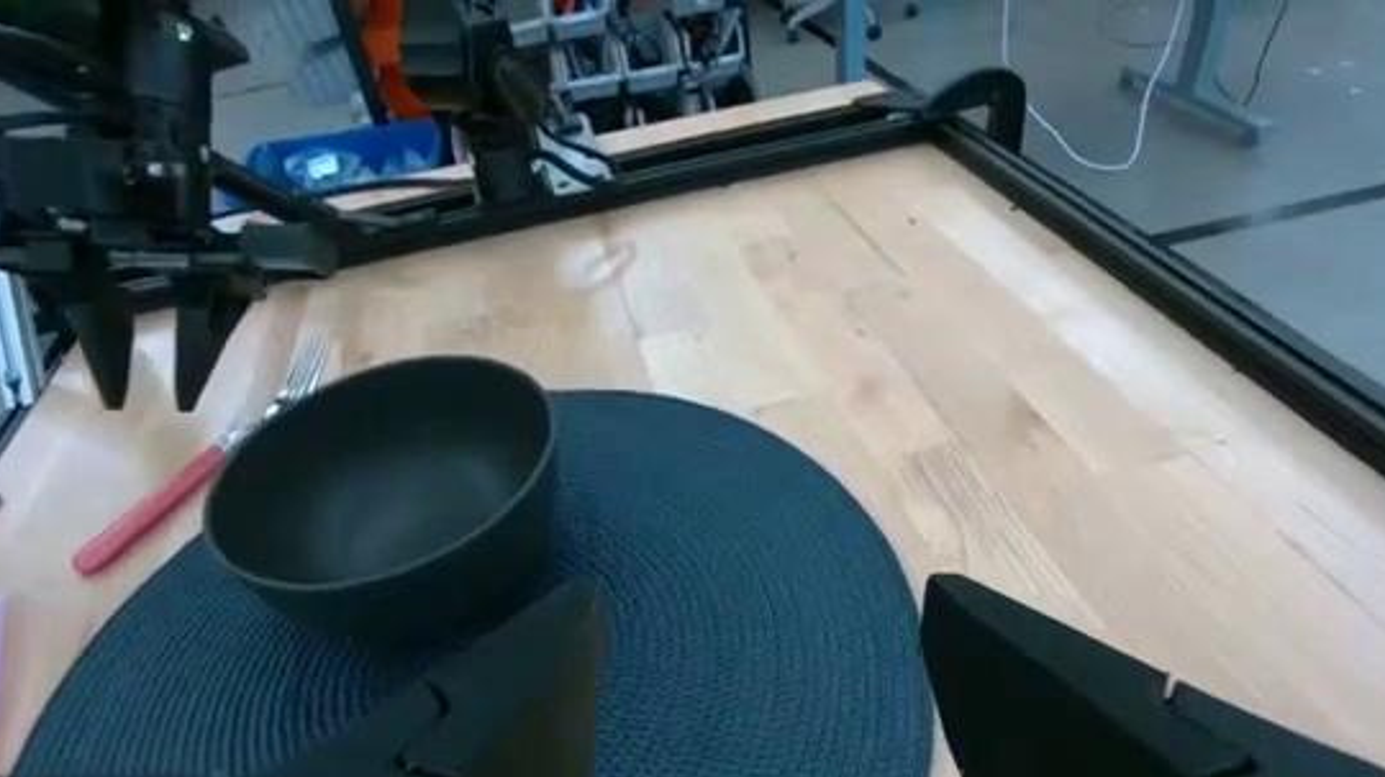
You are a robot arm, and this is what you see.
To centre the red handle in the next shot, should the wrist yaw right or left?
left
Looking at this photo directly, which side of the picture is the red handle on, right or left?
left
